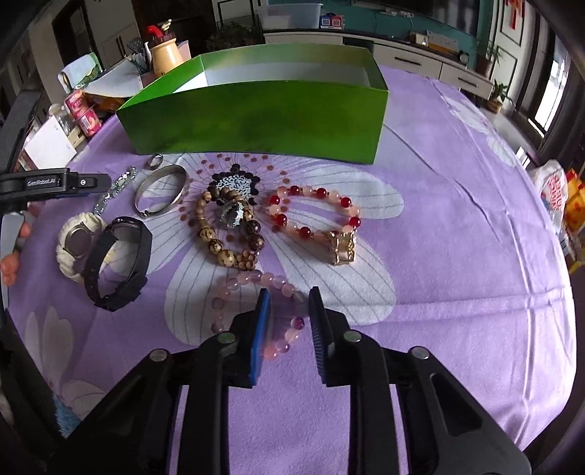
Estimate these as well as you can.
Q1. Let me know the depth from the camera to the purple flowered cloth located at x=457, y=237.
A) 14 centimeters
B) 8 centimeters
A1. A

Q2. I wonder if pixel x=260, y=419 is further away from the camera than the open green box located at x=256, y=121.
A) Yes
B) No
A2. B

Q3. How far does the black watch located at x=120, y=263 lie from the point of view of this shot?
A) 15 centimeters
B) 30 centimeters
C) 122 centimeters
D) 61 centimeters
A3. A

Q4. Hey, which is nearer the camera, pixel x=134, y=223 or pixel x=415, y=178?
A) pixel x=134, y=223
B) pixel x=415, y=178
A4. A

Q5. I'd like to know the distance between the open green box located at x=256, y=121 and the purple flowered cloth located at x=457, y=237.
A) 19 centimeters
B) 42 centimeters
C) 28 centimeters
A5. A

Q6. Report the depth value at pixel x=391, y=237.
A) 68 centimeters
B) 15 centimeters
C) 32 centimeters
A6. B

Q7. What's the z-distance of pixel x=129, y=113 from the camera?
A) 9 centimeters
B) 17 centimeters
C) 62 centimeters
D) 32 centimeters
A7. B

